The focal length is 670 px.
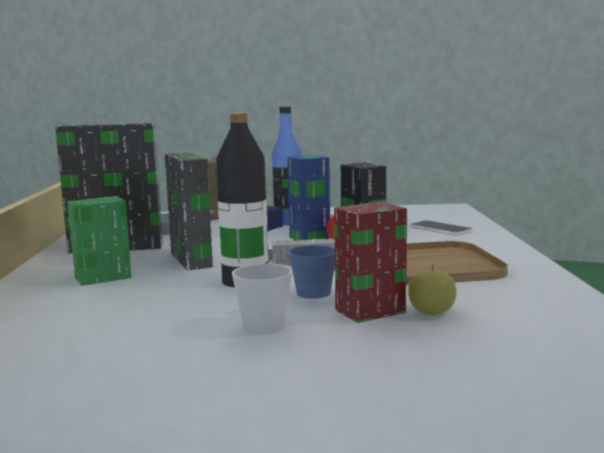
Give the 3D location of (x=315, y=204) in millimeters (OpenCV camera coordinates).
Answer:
(31, -51, 1534)

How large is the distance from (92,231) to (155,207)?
0.265 m

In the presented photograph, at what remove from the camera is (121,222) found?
1266mm

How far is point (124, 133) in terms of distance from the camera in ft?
4.773

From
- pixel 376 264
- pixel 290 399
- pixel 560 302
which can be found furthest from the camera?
pixel 560 302

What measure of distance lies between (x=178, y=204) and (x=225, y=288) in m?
0.226

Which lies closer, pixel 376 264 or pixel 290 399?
pixel 290 399

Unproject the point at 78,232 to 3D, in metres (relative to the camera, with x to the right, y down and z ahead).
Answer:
(-0.409, 0.011, 1.231)

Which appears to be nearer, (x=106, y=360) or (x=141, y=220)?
(x=106, y=360)

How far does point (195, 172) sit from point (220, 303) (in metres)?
0.299

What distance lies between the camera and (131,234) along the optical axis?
59.15 inches

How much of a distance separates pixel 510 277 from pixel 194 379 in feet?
2.169

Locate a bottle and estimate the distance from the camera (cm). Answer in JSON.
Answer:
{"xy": [241, 200], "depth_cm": 118.4}

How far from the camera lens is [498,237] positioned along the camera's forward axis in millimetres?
1557

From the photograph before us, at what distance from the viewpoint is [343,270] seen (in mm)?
1049

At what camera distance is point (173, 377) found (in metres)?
0.853

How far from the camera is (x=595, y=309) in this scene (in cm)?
106.8

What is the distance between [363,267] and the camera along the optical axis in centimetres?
101.5

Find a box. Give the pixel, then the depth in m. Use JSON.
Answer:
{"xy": [113, 173], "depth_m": 1.470}

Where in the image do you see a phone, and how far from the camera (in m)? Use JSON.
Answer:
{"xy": [441, 227], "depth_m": 1.630}
